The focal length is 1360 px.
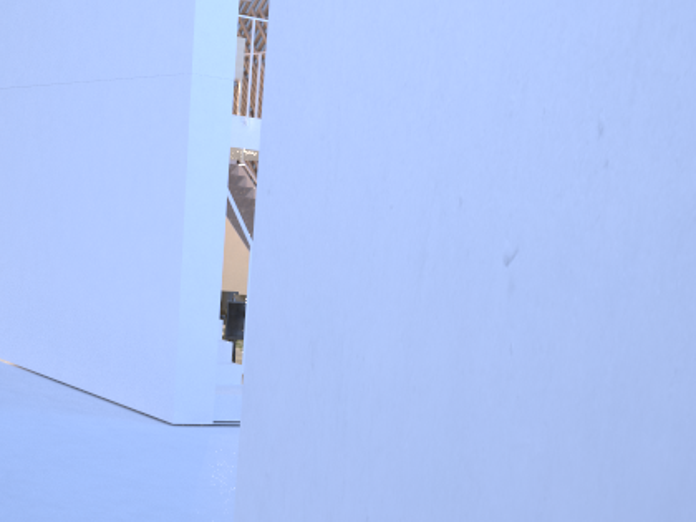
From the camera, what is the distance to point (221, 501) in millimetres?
4410

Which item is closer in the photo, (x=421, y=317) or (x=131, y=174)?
(x=421, y=317)

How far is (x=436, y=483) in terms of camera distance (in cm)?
107

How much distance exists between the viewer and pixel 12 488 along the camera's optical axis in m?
4.30

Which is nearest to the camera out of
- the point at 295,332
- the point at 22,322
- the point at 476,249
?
the point at 476,249

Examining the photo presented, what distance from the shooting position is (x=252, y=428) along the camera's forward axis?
1318 millimetres

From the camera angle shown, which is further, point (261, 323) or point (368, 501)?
point (261, 323)

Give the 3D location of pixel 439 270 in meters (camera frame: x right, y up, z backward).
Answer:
(0.07, -0.01, -1.09)

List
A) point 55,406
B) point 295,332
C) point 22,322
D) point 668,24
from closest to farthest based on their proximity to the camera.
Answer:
point 668,24, point 295,332, point 55,406, point 22,322

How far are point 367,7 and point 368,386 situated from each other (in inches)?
11.5

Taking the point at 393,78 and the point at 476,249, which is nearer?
the point at 476,249

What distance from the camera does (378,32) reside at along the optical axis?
118 centimetres

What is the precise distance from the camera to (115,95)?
6570mm

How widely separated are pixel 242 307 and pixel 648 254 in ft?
23.9

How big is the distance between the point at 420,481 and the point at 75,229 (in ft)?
19.7

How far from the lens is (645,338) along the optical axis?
90 cm

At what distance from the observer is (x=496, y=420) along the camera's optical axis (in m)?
1.01

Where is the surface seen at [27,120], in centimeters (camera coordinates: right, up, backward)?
(-162, 66, -749)

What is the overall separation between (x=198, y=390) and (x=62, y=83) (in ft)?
6.09

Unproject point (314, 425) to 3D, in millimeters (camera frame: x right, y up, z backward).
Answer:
(-30, -141, -1226)

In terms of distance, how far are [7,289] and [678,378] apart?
23.5 feet

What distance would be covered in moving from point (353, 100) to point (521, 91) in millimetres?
213

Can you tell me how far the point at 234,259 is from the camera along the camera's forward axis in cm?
1157
